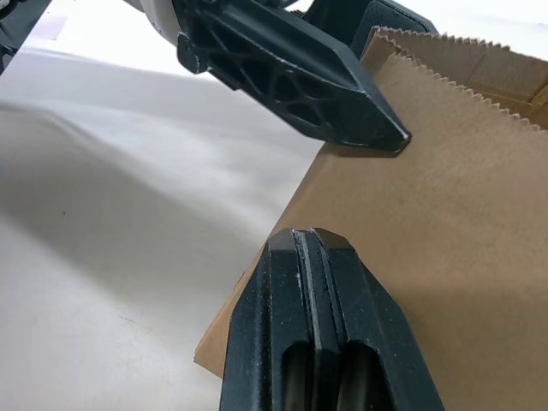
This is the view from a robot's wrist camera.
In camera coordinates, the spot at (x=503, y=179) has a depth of 8.2 centimeters.
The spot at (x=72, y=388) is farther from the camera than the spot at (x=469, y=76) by 2.1 centimeters.
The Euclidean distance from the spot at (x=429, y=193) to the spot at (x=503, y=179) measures 1.7 centimeters.
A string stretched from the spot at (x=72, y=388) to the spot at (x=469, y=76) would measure 20.1 centimeters.
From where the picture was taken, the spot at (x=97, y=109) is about 26.4 centimeters away.
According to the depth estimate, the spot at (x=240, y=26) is 10.0 centimeters from the camera.
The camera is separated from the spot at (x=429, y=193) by 9.2 centimeters.
